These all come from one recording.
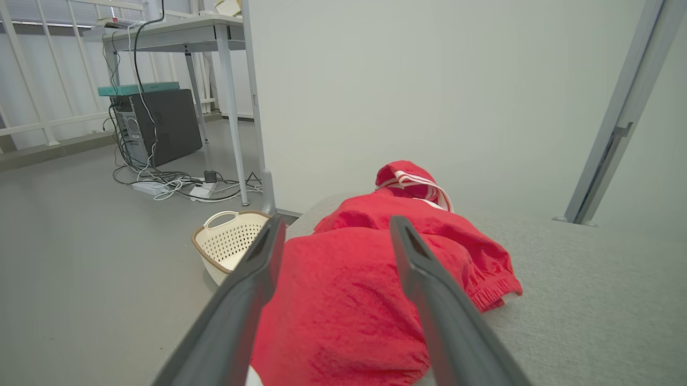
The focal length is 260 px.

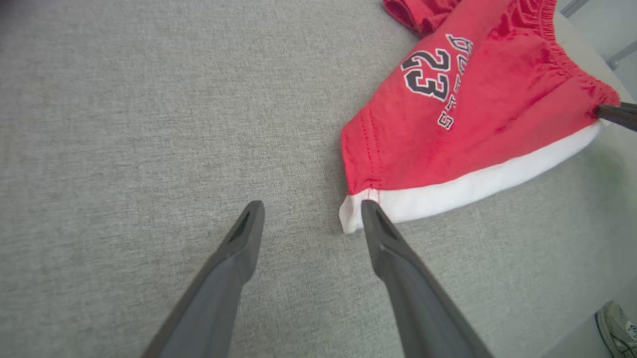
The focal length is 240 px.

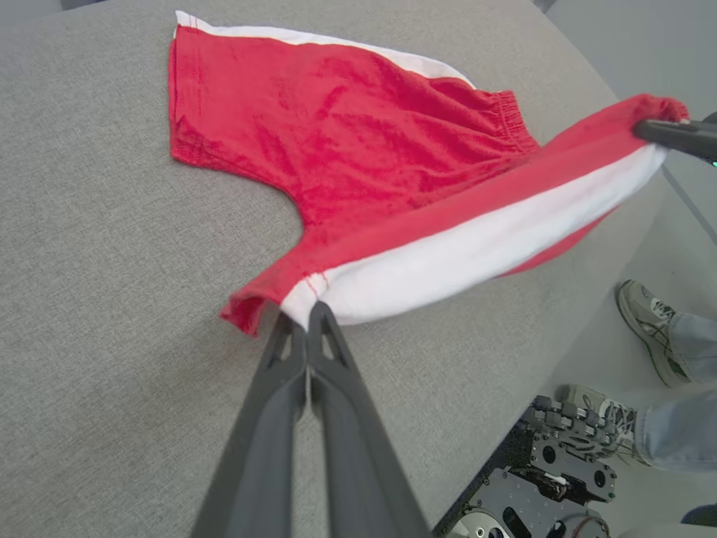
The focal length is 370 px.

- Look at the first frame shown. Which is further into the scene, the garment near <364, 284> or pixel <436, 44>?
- Pixel <436, 44>.
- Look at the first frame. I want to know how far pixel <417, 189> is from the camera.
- 32.5 cm.
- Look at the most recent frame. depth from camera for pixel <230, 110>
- 27.1 cm.
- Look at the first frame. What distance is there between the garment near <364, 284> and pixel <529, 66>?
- 70.5 cm.
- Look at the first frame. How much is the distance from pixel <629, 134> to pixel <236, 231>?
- 112.8 cm.
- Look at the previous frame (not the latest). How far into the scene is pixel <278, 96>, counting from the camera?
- 14.5 cm.
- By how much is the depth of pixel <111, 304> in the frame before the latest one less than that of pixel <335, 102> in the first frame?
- 70.9 cm.
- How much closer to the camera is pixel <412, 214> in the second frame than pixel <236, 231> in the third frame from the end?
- 79.1 cm.
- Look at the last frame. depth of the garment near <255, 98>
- 28.4 cm.
